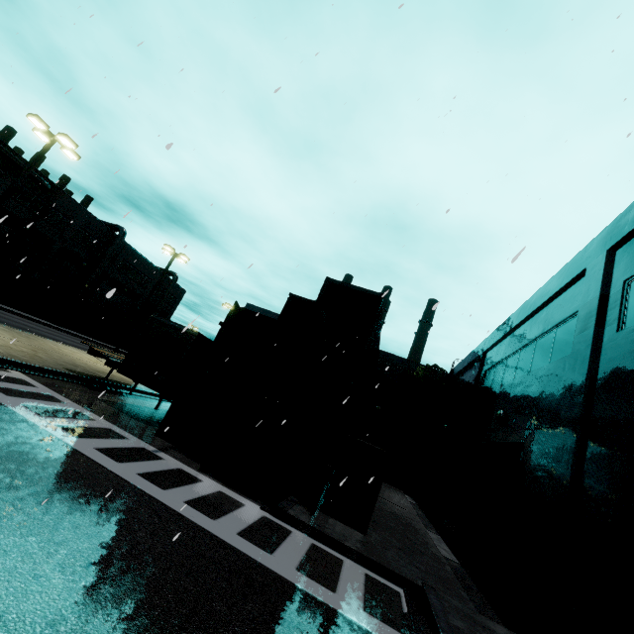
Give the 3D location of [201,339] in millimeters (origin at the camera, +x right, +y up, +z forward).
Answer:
(-5026, -971, 13805)

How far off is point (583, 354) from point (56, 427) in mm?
13851

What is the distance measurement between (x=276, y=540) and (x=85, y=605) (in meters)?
4.49

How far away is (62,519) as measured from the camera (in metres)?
4.71

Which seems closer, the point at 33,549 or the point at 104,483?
the point at 33,549

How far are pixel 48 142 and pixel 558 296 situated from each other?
78.8 feet

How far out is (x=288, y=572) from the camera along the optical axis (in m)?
6.05

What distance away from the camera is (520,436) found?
35.9 ft

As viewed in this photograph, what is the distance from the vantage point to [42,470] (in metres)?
5.80

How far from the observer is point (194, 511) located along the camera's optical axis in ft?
22.4

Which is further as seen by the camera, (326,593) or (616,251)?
(616,251)

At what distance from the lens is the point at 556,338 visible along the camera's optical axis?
36.3 feet

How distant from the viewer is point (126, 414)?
12602mm

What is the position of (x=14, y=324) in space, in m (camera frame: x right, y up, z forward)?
(-24.31, -0.60, 25.47)

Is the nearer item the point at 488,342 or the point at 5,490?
the point at 5,490

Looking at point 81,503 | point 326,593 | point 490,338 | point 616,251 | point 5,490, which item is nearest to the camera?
point 5,490

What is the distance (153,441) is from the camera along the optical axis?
10.6m

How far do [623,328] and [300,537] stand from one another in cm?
944

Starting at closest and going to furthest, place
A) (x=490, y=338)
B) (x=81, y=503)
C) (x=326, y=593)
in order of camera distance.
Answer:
1. (x=81, y=503)
2. (x=326, y=593)
3. (x=490, y=338)

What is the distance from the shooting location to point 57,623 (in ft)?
10.3

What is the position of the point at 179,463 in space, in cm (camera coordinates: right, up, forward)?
(-414, -440, 955)

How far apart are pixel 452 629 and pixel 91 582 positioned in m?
6.26

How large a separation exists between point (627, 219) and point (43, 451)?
595 inches
